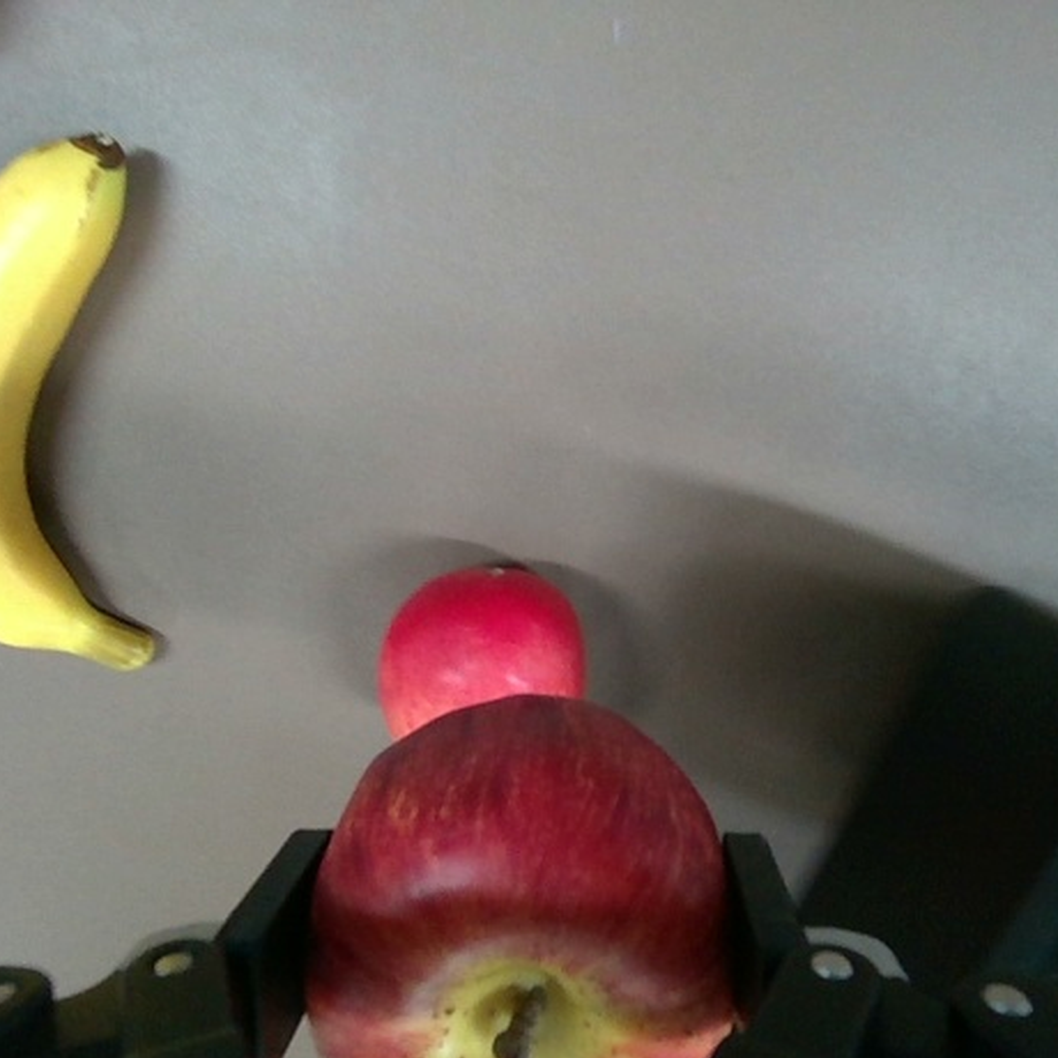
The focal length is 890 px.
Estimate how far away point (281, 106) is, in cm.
30.1
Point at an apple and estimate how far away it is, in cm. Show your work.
Pixel: (520, 921)
Edge pixels: (316, 899), (725, 899)
Size in the image = 725 − 316 = 409 px
Actual size ≈ 6.1 cm
Distance = focal length × actual size ÷ size in the image = 890 × 6.1 ÷ 409 = 13.3 cm
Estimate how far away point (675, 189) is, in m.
0.312
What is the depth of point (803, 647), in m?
0.367
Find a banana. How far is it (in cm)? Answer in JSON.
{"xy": [5, 293], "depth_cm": 28.5}
